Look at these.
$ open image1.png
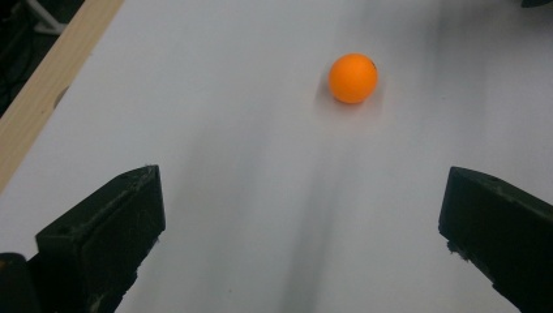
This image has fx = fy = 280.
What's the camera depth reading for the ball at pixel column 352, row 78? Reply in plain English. The range from the camera to the ball at pixel column 352, row 78 is 22.3 centimetres.
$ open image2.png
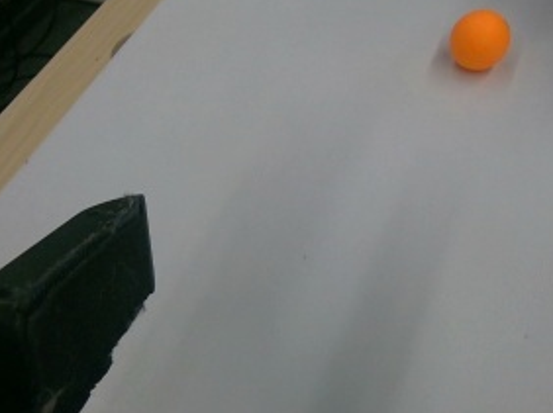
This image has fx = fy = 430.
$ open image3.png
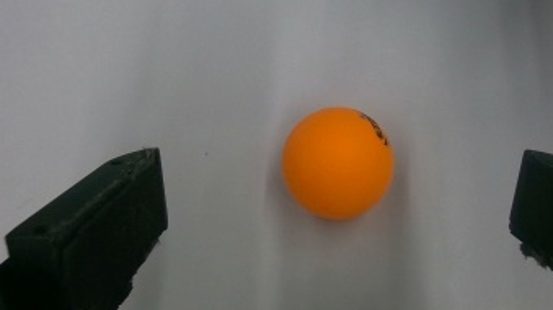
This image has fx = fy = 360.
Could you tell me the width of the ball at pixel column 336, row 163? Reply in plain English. A grasp on the ball at pixel column 336, row 163 requires a jaw opening of about 3.9 centimetres.
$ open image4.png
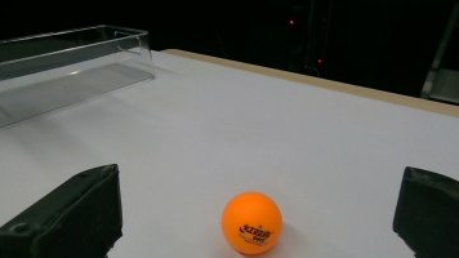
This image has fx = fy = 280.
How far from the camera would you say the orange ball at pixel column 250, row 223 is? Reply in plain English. In this image, the depth of the orange ball at pixel column 250, row 223 is roughly 16.8 centimetres.
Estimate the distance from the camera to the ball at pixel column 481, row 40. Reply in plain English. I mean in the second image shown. The depth at the ball at pixel column 481, row 40 is 28.2 centimetres.
